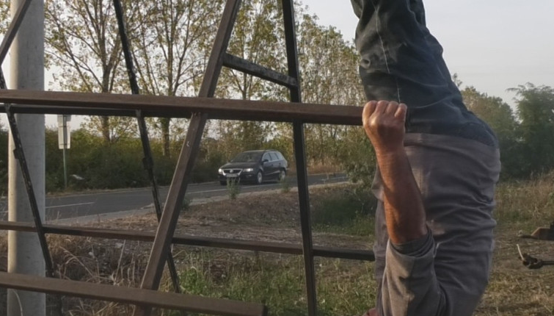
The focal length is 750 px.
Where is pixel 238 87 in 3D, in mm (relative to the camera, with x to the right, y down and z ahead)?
(-703, -1298, 13817)

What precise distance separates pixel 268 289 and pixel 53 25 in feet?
37.1

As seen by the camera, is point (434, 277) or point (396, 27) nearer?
point (434, 277)

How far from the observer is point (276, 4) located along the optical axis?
14803 millimetres

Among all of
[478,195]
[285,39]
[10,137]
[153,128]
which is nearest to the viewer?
[478,195]

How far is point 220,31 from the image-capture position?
9.31 ft

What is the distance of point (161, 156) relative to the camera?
23.1 meters

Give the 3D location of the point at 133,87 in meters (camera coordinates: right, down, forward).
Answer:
(-0.77, -0.38, 4.12)

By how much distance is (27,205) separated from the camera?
453cm

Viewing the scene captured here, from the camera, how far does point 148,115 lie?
3.36 meters

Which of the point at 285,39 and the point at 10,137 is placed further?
the point at 10,137

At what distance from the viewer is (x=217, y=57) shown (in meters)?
2.80

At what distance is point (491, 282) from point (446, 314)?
7.50 metres

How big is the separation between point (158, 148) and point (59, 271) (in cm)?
1664

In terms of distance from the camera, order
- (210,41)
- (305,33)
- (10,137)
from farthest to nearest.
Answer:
(305,33)
(210,41)
(10,137)

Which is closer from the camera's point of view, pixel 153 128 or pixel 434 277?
pixel 434 277

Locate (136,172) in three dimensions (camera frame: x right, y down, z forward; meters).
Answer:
(-4.79, 0.48, 26.08)

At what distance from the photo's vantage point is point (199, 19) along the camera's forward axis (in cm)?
1446

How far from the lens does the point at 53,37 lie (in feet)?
51.8

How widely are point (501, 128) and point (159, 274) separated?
22.8 metres

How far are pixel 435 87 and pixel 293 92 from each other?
1166 mm

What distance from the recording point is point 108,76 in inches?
607

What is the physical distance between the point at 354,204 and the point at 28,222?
512 inches
